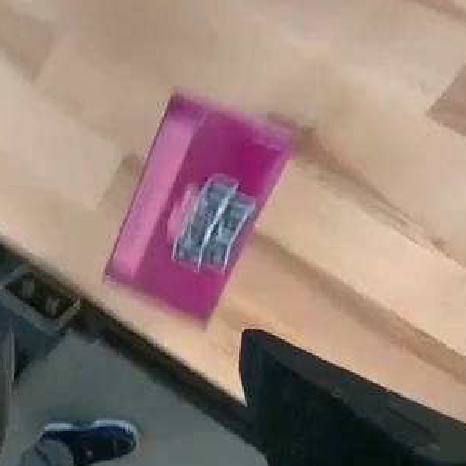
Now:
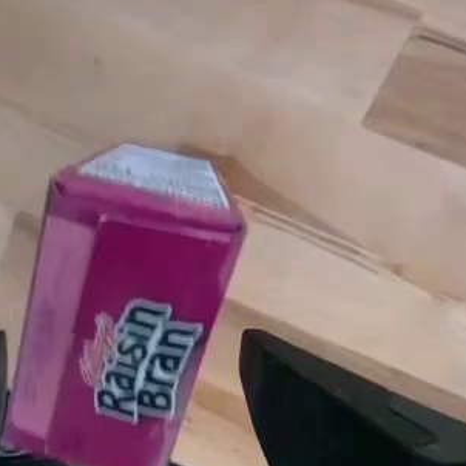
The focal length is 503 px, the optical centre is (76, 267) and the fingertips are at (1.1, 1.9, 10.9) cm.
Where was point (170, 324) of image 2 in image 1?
[235, 195]
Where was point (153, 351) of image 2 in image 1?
[220, 215]
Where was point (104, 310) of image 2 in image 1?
[193, 180]
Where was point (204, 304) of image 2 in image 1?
[259, 187]
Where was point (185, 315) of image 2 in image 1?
[247, 190]
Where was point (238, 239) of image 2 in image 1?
[287, 152]
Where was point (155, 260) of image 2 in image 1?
[233, 151]
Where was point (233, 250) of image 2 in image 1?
[283, 158]
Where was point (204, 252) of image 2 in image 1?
[264, 153]
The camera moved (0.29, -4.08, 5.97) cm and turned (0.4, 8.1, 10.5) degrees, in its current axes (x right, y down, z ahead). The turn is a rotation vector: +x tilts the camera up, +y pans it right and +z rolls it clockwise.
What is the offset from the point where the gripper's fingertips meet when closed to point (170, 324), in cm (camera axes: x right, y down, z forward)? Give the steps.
Same point in image 1: (235, 195)
Lens distortion: small
With the camera's turn undone = (235, 195) rotated by (-0.4, -8.1, -10.5) degrees = (145, 180)
Parallax in y = 180 − 324 = -144 px
Pixels from centre = 180 − 267 = -87 px
Depth = (focal length × move down − pixels from centre × move ahead) / parallax = (503 × (-4.08) − (-87) × 5.97) / (-144) = (-2052.24 − (-519.39)) / (-144) = -1532.85 / (-144) = 10.6 cm
Right of the camera = (x − centre x) × depth / focal length = (170 − 76) × 10.6 / 503 = 2.0 cm
Down from the camera = (y − centre y) × depth / focal length = (324 − 267) × 10.6 / 503 = 1.2 cm
From the fingertips = (right, down, depth) − fingertips = (2.0, 1.2, 10.6) − (1.1, 1.9, 10.9) = (0.9, -0.7, -0.3) cm
Between the fingers? yes
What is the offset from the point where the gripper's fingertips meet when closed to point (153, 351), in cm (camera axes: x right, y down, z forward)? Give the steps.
Same point in image 1: (220, 215)
Lens distortion: small
With the camera's turn undone = (220, 215) rotated by (-0.4, -8.1, -10.5) degrees = (135, 202)
Parallax in y = 202 − 351 = -149 px
Pixels from centre = 202 − 267 = -65 px
Depth = (focal length × move down − pixels from centre × move ahead) / parallax = (503 × (-4.08) − (-65) × 5.97) / (-149) = (-2052.24 − (-388.05)) / (-149) = -1664.19 / (-149) = 11.2 cm
Right of the camera = (x − centre x) × depth / focal length = (153 − 76) × 11.2 / 503 = 1.7 cm
Down from the camera = (y − centre y) × depth / focal length = (351 − 267) × 11.2 / 503 = 1.9 cm
From the fingertips = (right, down, depth) − fingertips = (1.7, 1.9, 11.2) − (1.1, 1.9, 10.9) = (0.6, 0.0, 0.3) cm
Between the fingers? yes
